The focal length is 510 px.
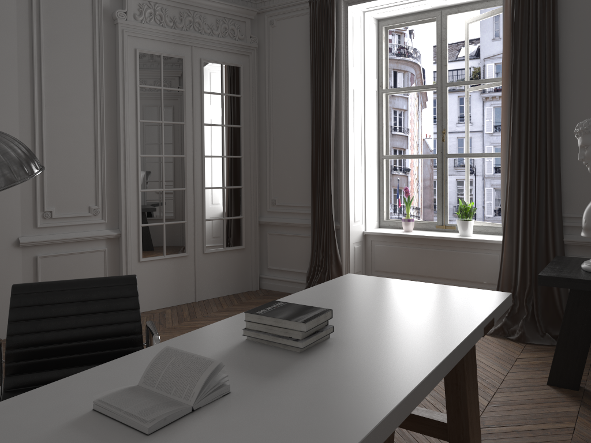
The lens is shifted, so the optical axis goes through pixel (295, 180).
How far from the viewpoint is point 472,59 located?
791cm

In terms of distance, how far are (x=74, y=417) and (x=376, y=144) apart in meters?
4.75

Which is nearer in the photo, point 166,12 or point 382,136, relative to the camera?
point 166,12

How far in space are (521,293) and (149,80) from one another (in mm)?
3839

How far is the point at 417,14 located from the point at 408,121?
307 cm

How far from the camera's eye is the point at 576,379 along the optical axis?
3096 millimetres

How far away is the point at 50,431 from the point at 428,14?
516 cm

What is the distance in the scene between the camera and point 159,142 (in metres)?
5.00

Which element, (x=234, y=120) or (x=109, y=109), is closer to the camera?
(x=109, y=109)

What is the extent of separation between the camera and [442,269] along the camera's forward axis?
5.03 metres

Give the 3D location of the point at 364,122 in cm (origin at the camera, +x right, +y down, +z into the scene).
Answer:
(74, -62, 547)

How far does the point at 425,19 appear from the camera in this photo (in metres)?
5.39

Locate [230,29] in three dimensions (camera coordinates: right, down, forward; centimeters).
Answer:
(-70, -162, 549)

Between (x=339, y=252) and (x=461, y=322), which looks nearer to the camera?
(x=461, y=322)

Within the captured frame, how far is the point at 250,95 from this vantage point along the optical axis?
567 centimetres

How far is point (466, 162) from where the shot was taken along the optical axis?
567 cm

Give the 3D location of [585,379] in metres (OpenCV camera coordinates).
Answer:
(1.86, 1.28, 3.27)

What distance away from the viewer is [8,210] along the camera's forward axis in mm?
4184

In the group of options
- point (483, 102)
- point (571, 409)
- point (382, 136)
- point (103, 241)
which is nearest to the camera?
point (571, 409)

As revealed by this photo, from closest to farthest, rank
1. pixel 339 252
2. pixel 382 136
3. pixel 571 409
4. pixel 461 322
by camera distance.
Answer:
pixel 461 322 < pixel 571 409 < pixel 339 252 < pixel 382 136

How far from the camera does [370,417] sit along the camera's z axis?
126 cm

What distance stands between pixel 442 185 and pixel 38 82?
155 inches

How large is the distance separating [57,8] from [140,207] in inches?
74.8
